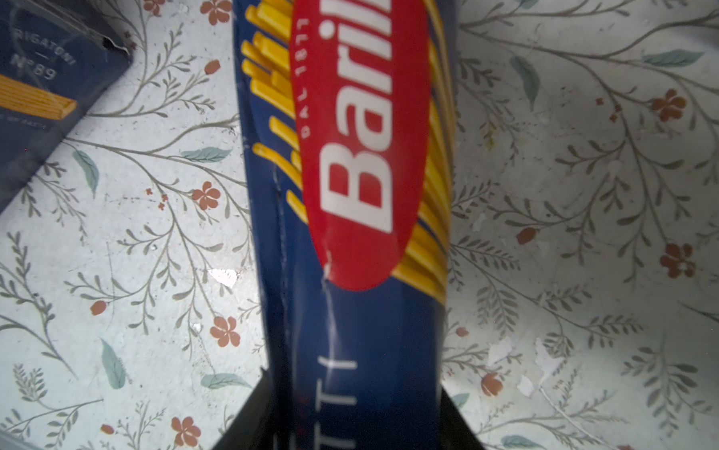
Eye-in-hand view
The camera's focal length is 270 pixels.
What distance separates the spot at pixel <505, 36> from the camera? 14.0 centimetres
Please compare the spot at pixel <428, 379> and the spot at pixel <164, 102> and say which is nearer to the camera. the spot at pixel <428, 379>
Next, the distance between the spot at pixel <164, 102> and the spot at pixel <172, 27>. 3.8 centimetres
